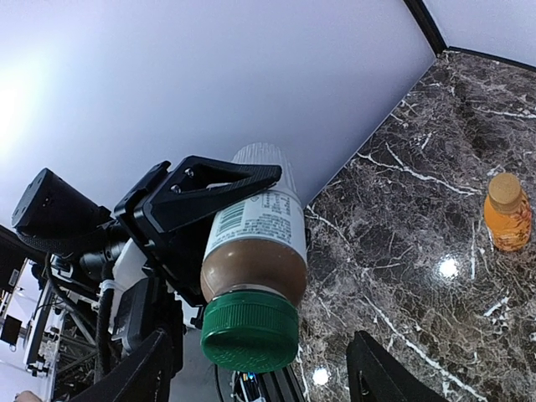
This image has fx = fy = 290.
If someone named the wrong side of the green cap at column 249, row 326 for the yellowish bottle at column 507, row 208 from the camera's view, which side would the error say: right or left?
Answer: left
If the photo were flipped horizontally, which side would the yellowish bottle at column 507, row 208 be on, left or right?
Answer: left
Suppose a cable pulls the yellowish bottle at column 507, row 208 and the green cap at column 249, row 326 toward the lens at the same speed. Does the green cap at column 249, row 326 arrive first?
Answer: yes
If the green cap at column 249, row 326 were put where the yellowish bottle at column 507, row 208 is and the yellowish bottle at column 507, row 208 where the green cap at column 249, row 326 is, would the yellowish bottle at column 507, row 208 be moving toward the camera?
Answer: yes
